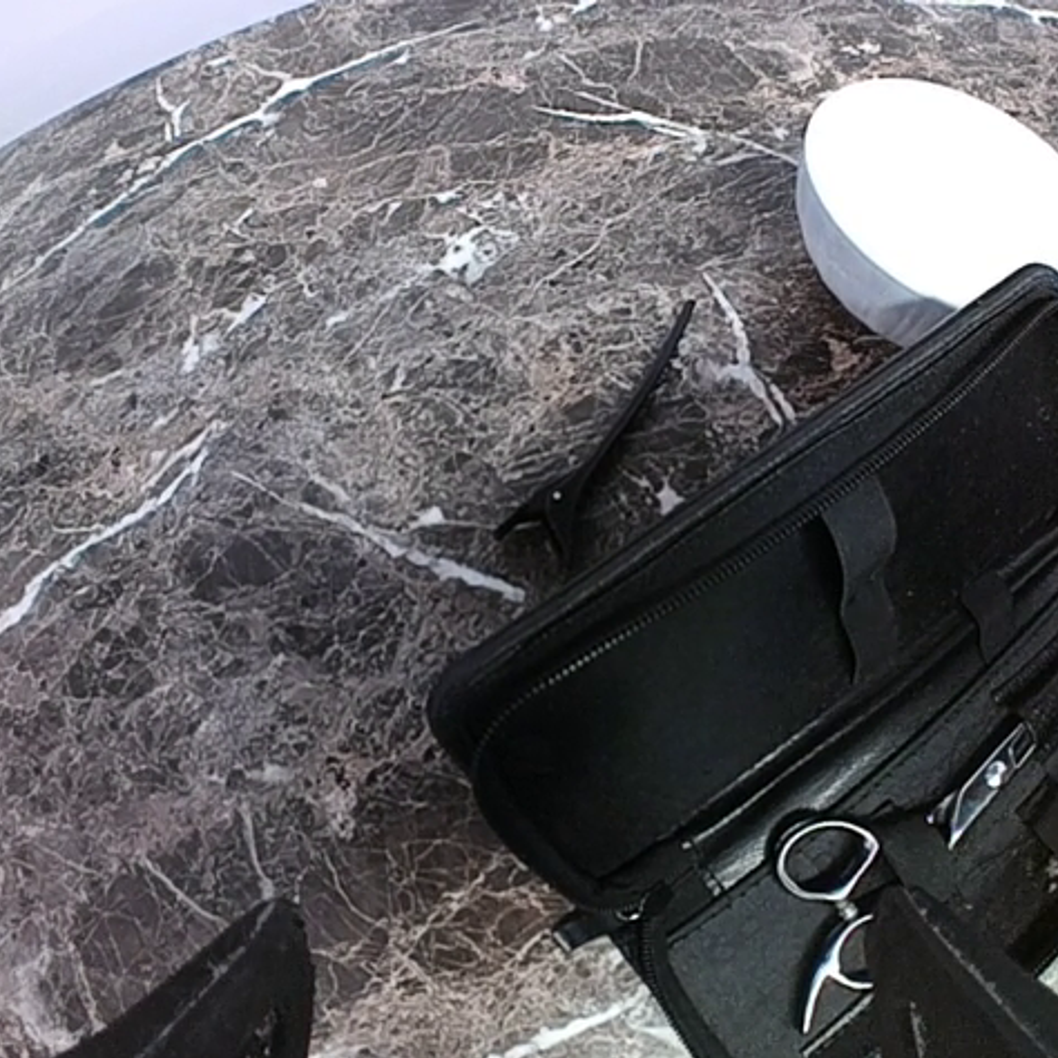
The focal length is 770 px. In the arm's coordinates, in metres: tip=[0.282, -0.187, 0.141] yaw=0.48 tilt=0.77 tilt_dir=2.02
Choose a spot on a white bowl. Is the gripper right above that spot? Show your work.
White bowl: pixel (929, 195)
Going straight down, the gripper lands at: (581, 879)
Error right in the picture ≈ 0.119 m
Error up in the picture ≈ 0.201 m
Picture right, in the arm's axes = (cos(yaw), sin(yaw)) = (cos(0.48), sin(0.48)) = (0.887, 0.462)
Picture up, in the arm's axes = (-sin(yaw), cos(yaw)) = (-0.462, 0.887)
Move = error right * picture right + error up * picture up = 0.119 * (0.887, 0.462) + 0.201 * (-0.462, 0.887) = (0.013, 0.233) m
New position = tip + move = (0.282, -0.187) + (0.013, 0.233) = (0.295, 0.046) m
Length of the move = sqrt(0.013^2 + 0.233^2) = 0.233 m
Lined up (within 0.02 m)? 0.233 >= 0.02, so no
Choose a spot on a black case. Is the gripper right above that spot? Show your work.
Black case: pixel (898, 590)
Going straight down, the gripper lands at: (581, 879)
Error right in the picture ≈ 0.090 m
Error up in the picture ≈ 0.075 m
Picture right, in the arm's axes = (cos(yaw), sin(yaw)) = (cos(0.48), sin(0.48)) = (0.887, 0.462)
Picture up, in the arm's axes = (-sin(yaw), cos(yaw)) = (-0.462, 0.887)
Move = error right * picture right + error up * picture up = 0.090 * (0.887, 0.462) + 0.075 * (-0.462, 0.887) = (0.045, 0.108) m
New position = tip + move = (0.282, -0.187) + (0.045, 0.108) = (0.327, -0.079) m
Length of the move = sqrt(0.045^2 + 0.108^2) = 0.117 m
Lined up (within 0.02 m)? 0.117 >= 0.02, so no
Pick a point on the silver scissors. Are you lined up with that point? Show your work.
Silver scissors: pixel (833, 887)
Going straight down, the gripper lands at: (581, 879)
Error right in the picture ≈ 0.075 m
Error up in the picture ≈ -0.008 m
Picture right, in the arm's axes = (cos(yaw), sin(yaw)) = (cos(0.48), sin(0.48)) = (0.887, 0.462)
Picture up, in the arm's axes = (-sin(yaw), cos(yaw)) = (-0.462, 0.887)
Move = error right * picture right + error up * picture up = 0.075 * (0.887, 0.462) + (-0.008) * (-0.462, 0.887) = (0.070, 0.028) m
New position = tip + move = (0.282, -0.187) + (0.070, 0.028) = (0.352, -0.159) m
Length of the move = sqrt(0.070^2 + 0.028^2) = 0.075 m
Lined up (within 0.02 m)? 0.075 >= 0.02, so no
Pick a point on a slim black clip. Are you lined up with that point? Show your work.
Slim black clip: pixel (556, 503)
Going straight down, the gripper lands at: (581, 879)
Error right in the picture ≈ -0.006 m
Error up in the picture ≈ 0.116 m
Picture right, in the arm's axes = (cos(yaw), sin(yaw)) = (cos(0.48), sin(0.48)) = (0.887, 0.462)
Picture up, in the arm's axes = (-sin(yaw), cos(yaw)) = (-0.462, 0.887)
Move = error right * picture right + error up * picture up = -0.006 * (0.887, 0.462) + 0.116 * (-0.462, 0.887) = (-0.059, 0.100) m
New position = tip + move = (0.282, -0.187) + (-0.059, 0.100) = (0.223, -0.087) m
Length of the move = sqrt((-0.059)^2 + 0.100^2) = 0.116 m
Lined up (within 0.02 m)? 0.116 >= 0.02, so no
